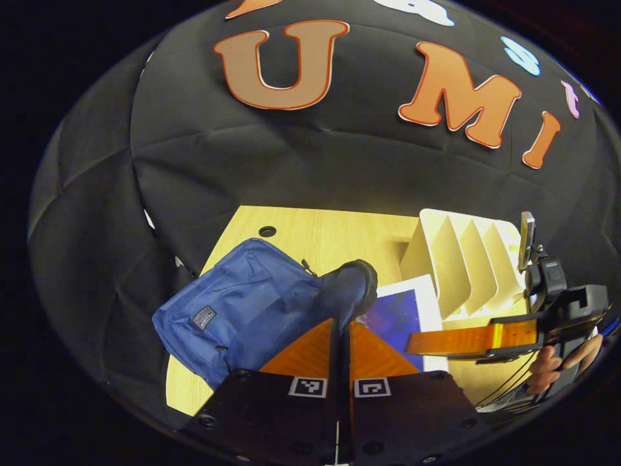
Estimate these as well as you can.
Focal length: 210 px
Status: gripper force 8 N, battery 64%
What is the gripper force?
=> It is 8 N
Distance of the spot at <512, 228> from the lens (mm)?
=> 392
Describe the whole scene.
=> A light wooden table stands in front of black fabric decorated with large letters. A blue bag, a flat blue item with a white border and a cream divided file holder are on it. A gripper with orange fingers reaches in from the bottom, and a hand holds another gripper on the right.
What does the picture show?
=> A gripper with orange fingers reaches over a blue bag on a light wooden table, with a cream file holder and a second hand-held gripper to the right.
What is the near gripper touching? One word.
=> Bag
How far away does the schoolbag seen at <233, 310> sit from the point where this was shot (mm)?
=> 335
